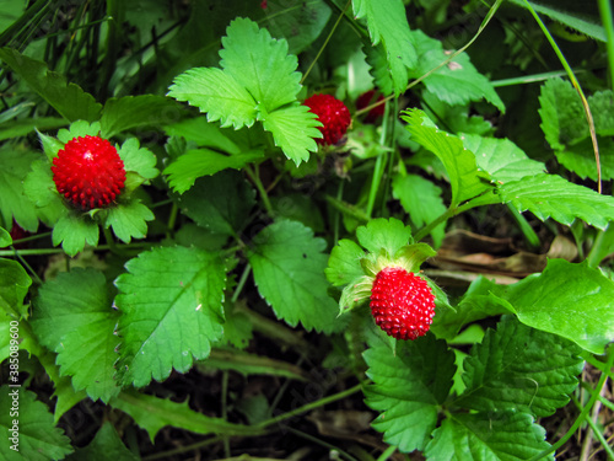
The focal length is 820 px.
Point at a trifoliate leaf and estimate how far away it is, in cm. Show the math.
Position in the image: (168, 311)
Opposite edges: (136, 386), (195, 248)
Apparent size = sqrt((195 - 136)^2 + (386 - 248)^2) = 150 px
Real size ≈ 2.5 cm
Depth = focal length * real size / apparent size = 820 * 2.5 / 150 = 13.7 cm
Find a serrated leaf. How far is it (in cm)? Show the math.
Position in the image: (172, 416)
Opposite edges: (111, 402), (256, 434)
Apparent size = sqrt((256 - 111)^2 + (434 - 402)^2) = 148 px
Real size ≈ 2.8 cm
Depth = focal length * real size / apparent size = 820 * 2.8 / 148 = 15.5 cm
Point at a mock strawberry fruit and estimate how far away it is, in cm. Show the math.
Position in the image: (89, 172)
Opposite edges: (65, 144), (113, 200)
Apparent size = sqrt((113 - 65)^2 + (200 - 144)^2) = 74 px
Real size ≈ 1.2 cm
Depth = focal length * real size / apparent size = 820 * 1.2 / 74 = 13.3 cm
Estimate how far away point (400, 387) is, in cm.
14.0
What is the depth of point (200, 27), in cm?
15.6
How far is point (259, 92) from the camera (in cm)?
13.6
